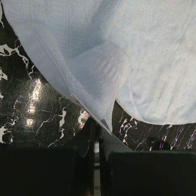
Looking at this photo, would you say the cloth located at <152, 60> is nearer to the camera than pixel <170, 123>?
Yes
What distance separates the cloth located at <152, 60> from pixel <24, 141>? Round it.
27 cm
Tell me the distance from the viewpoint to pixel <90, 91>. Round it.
17 cm
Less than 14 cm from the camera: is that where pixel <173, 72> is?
No
